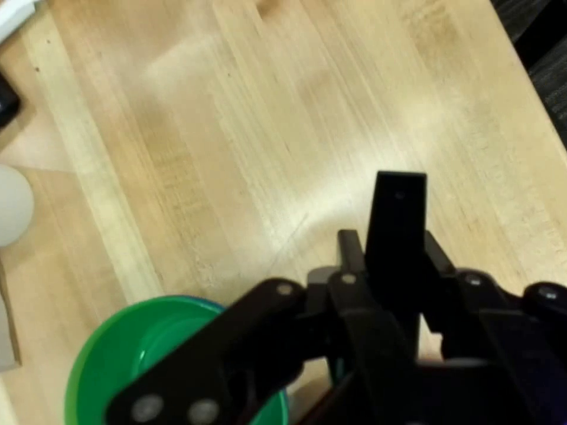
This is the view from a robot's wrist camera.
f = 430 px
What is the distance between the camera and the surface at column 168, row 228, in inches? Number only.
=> 11.6
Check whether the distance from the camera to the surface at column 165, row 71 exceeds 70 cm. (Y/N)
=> N
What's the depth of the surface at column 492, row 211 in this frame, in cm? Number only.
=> 25.4
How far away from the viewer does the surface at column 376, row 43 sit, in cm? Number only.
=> 27.2
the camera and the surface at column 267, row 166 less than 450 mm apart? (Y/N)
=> Y
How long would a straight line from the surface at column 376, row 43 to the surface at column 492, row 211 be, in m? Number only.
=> 0.127
